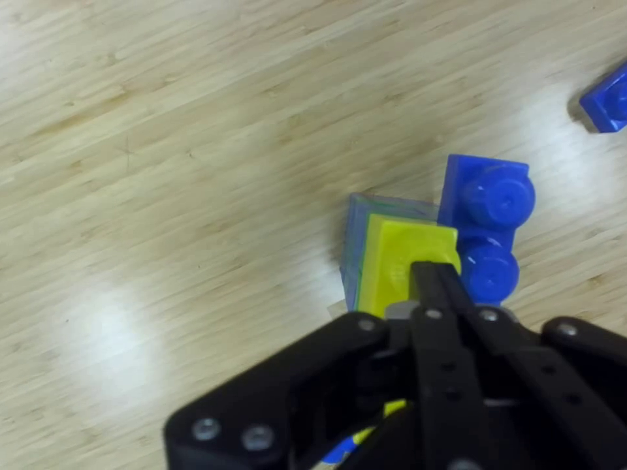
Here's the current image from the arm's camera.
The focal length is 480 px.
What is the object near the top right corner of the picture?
It is a blue toy brick, partly cut off by the edge of the picture.
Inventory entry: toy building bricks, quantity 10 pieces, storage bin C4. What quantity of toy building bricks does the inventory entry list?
The entry lists 10 pieces.
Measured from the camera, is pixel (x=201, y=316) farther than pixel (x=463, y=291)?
yes
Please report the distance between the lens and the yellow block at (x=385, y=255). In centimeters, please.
19.0 cm
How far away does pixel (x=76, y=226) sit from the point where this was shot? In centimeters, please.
36.2 cm
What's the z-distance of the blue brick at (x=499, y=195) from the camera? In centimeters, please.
19.3 cm
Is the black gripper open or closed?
It looks closed.
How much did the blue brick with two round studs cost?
Can't tell from the photo.
